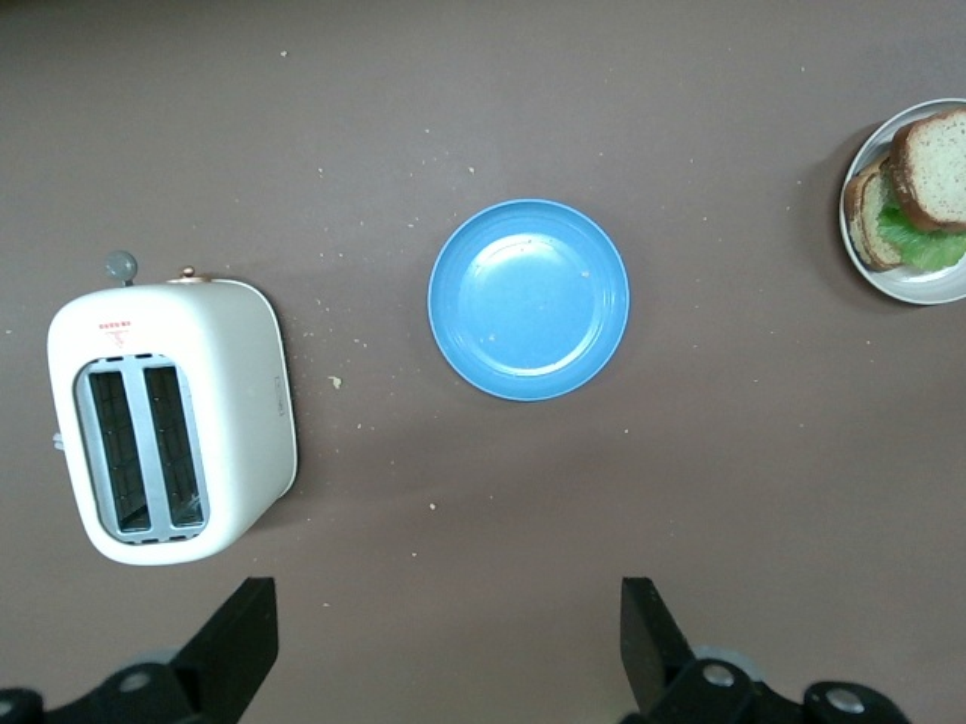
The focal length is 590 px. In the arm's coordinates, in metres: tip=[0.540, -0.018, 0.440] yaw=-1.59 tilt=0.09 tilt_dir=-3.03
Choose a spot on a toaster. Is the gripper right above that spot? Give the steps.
Toaster: at (169, 377)
Where the gripper would land: (473, 353)
Offset right in the picture: about -0.240 m
Offset up in the picture: about 0.006 m (measured parallel to the ground, though from here the point appears below the landing spot)
Picture right, in the arm's axes = (cos(yaw), sin(yaw)) = (cos(-1.59), sin(-1.59)) = (-0.019, -1.000)
Picture up, in the arm's axes = (-sin(yaw), cos(yaw)) = (1.000, -0.019)
Move = offset right * picture right + offset up * picture up = -0.240 * (-0.019, -1.000) + 0.006 * (1.000, -0.019) = (0.011, 0.240) m
Goal = tip + move = (0.540, -0.018) + (0.011, 0.240) = (0.551, 0.222) m
Length of the move = sqrt(0.011^2 + 0.240^2) = 0.240 m
Lined up (within 0.02 m)? 0.240 >= 0.02, so no
